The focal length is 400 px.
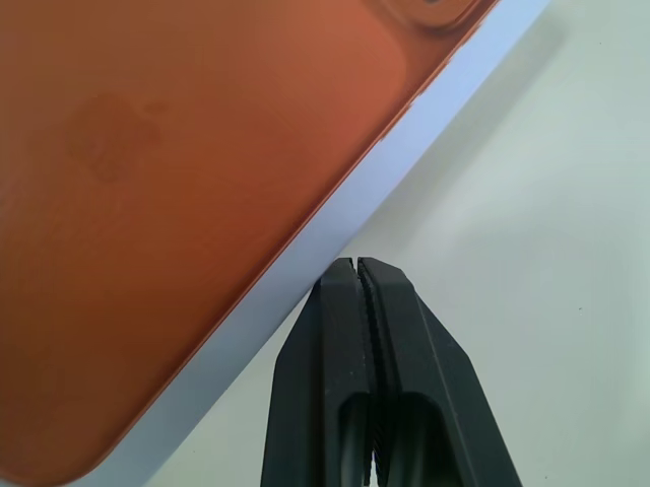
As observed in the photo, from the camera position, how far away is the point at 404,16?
100 mm

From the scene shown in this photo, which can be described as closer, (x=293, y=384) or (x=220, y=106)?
(x=293, y=384)

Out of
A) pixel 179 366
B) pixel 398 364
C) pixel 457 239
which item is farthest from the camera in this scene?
pixel 457 239

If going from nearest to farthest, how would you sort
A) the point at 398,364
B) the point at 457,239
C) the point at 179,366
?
1. the point at 398,364
2. the point at 179,366
3. the point at 457,239

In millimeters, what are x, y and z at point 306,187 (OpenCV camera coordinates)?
(-3, -13, 94)

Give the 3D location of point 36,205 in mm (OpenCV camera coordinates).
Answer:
(-65, -9, 90)

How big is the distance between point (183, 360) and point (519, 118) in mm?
132

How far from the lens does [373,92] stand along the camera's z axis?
3.86 inches

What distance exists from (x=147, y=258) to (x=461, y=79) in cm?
8.4

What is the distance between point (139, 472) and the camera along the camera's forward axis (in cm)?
7.9

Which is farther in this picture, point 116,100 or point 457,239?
point 457,239

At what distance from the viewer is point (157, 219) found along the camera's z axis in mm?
92

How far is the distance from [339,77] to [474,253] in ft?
0.245

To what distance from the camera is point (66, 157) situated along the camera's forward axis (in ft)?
0.299

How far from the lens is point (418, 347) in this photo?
0.065 meters

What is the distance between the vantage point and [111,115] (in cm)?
9.3

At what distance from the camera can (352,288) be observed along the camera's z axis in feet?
0.262

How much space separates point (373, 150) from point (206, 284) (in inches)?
1.89

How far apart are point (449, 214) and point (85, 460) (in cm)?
12.0

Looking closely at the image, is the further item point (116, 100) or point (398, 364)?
point (116, 100)

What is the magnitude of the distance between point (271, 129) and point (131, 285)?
0.048 m

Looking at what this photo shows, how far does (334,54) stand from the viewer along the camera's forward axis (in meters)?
0.099

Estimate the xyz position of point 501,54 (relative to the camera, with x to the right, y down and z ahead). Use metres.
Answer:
(0.045, -0.047, 0.098)
